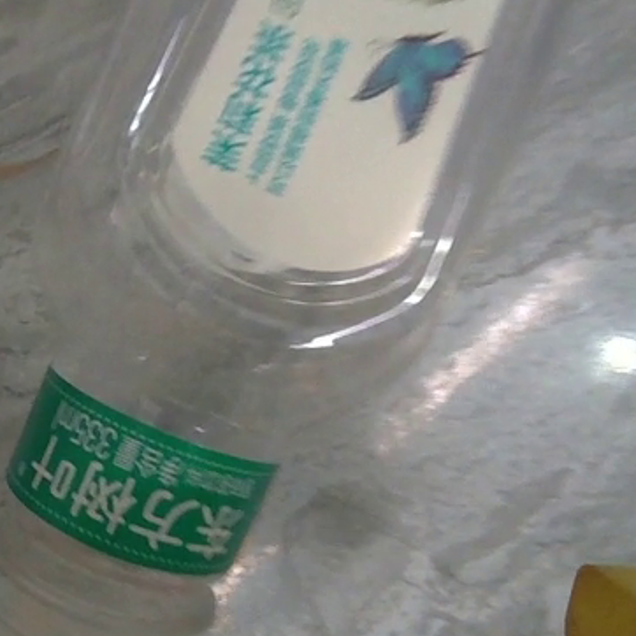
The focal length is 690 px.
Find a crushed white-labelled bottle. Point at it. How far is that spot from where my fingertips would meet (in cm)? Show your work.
Where the fingertips would meet: at (252, 608), depth: about 9.3 cm
Crushed white-labelled bottle: at (294, 141), depth: about 8.2 cm
Ahead = object depth - fingertip depth = 8.2 - 9.3 = -1.1 cm
Right of the fingertips: about 0.5 cm
Down from the fingertips: about -6.0 cm
Distance = sqrt(ahead^2 + right^2 + down^2) = sqrt((-1.1)^2 + 0.5^2 + (-6.0)^2) = 6.1 cm
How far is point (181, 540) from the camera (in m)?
0.096
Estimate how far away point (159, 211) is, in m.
0.081
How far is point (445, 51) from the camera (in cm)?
8.4
